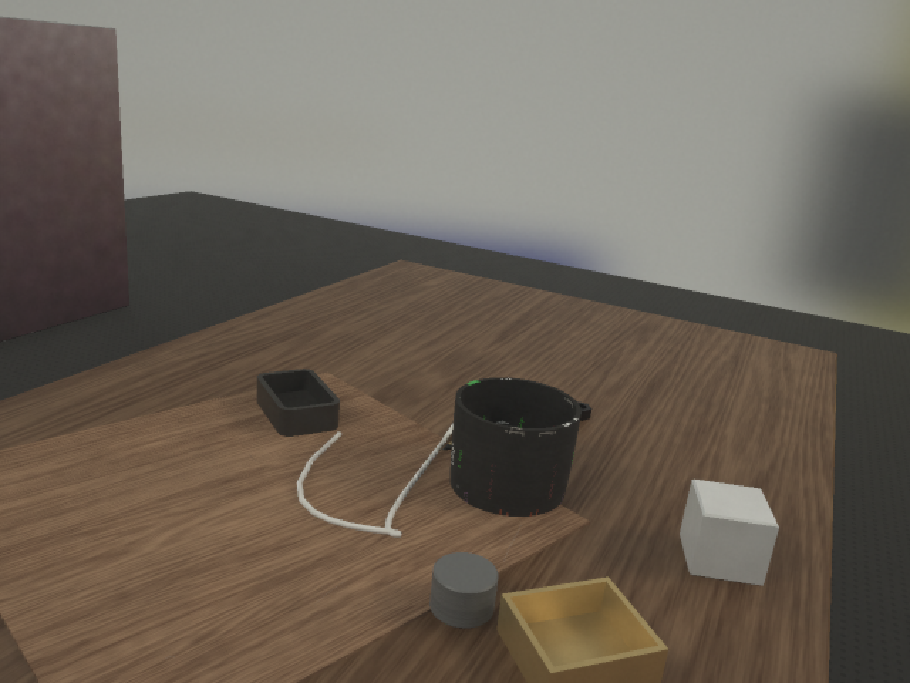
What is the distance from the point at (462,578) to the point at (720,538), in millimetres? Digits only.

175

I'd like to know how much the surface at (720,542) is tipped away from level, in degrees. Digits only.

90

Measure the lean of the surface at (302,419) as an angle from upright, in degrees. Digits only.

0

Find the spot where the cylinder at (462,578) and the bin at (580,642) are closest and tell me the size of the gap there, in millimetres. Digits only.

6

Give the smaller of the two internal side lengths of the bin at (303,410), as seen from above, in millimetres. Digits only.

43

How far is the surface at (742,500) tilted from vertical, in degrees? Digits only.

90

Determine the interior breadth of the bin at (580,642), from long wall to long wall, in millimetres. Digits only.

54

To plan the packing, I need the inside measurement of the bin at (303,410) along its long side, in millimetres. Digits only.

71

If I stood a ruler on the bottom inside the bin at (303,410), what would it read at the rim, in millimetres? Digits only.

19

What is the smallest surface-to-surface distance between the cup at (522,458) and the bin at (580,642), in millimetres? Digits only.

99

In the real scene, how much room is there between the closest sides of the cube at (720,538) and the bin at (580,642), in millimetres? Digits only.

78

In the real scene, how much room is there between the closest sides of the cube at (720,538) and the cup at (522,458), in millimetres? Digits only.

83

